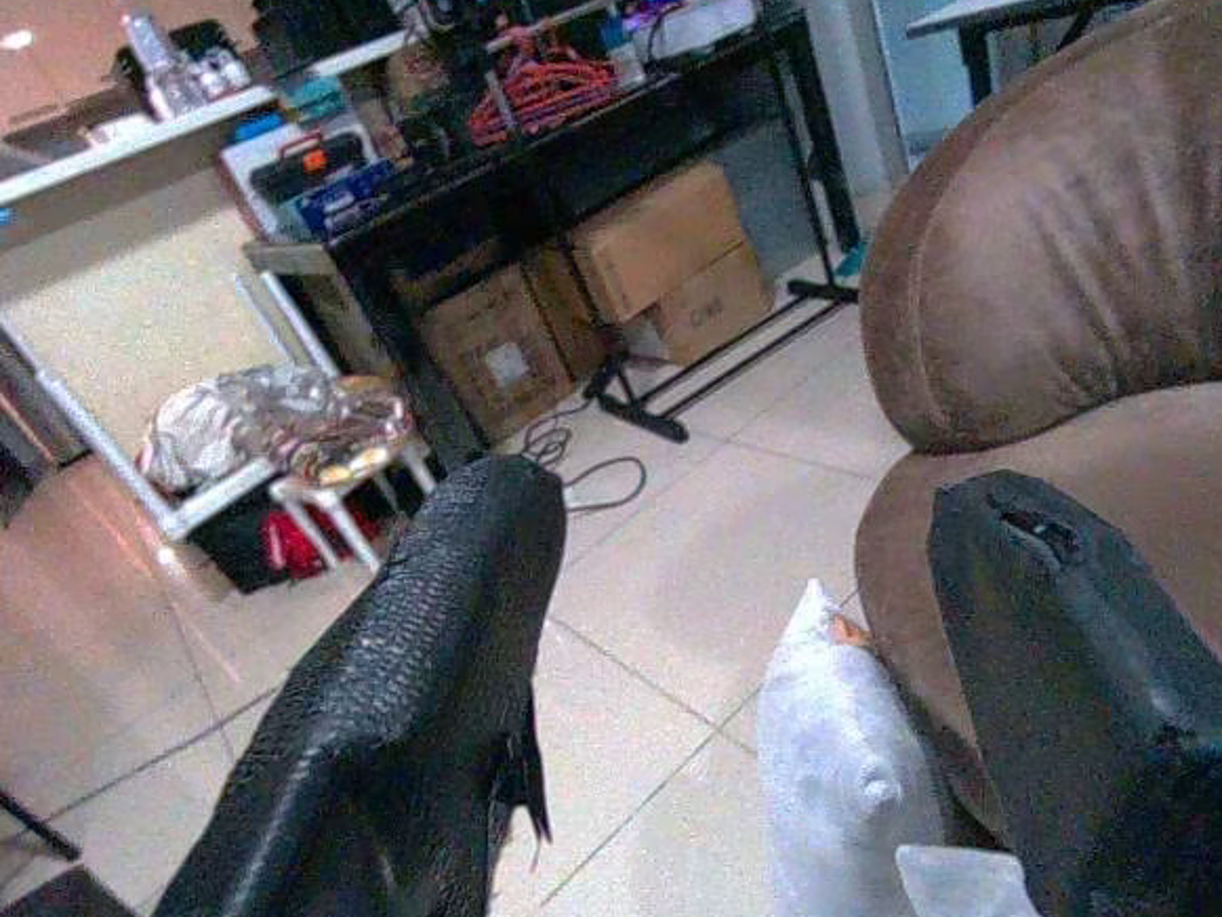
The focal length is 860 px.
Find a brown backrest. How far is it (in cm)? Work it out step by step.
Position in the image: (1128, 223)
Opposite edges: (1085, 41), (1151, 388)
Apparent size = √((1151 − 1085)² + (388 − 41)²) = 353 px
Physical size ≈ 35.6 cm
Distance from the camera = focal length × physical size ÷ apparent size = 860 × 35.6 ÷ 353 = 86.7 cm
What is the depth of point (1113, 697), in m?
0.066
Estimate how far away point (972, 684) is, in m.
0.092
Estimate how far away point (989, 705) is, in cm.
8.6
